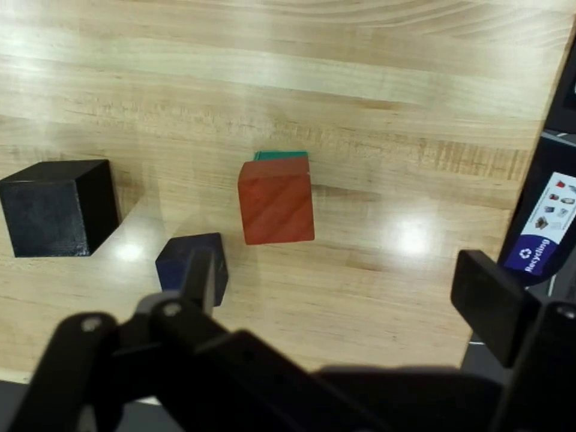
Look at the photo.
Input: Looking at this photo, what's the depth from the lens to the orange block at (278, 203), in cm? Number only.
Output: 29.4
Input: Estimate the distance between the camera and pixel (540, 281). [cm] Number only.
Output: 93.5
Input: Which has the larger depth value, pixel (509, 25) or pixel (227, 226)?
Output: pixel (227, 226)
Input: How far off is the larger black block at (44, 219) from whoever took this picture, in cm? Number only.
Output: 33.6
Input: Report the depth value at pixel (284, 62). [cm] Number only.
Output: 35.9
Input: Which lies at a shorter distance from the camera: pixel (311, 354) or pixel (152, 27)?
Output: pixel (152, 27)
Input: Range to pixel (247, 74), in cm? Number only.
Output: 36.3
